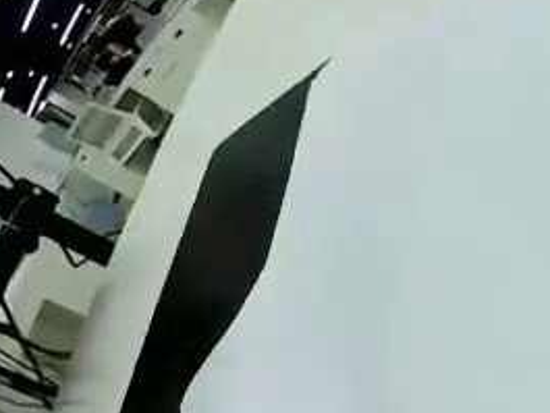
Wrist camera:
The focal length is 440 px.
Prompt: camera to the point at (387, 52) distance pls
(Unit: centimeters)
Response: 21

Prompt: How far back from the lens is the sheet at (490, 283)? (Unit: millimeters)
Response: 99

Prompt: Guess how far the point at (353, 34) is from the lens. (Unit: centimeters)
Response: 27

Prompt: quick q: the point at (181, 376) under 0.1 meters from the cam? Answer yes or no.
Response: no

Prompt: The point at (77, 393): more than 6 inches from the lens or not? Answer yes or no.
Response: yes

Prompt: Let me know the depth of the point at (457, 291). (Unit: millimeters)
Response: 105

